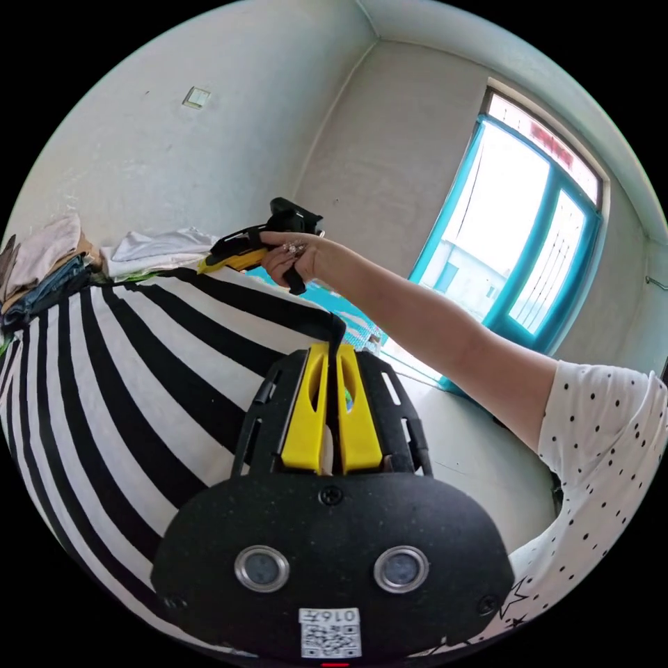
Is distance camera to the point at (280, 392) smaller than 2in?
no
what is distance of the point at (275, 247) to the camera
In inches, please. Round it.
10in
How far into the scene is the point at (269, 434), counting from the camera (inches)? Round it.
3in
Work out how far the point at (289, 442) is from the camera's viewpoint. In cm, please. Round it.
7cm
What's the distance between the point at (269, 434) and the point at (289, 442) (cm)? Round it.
1cm
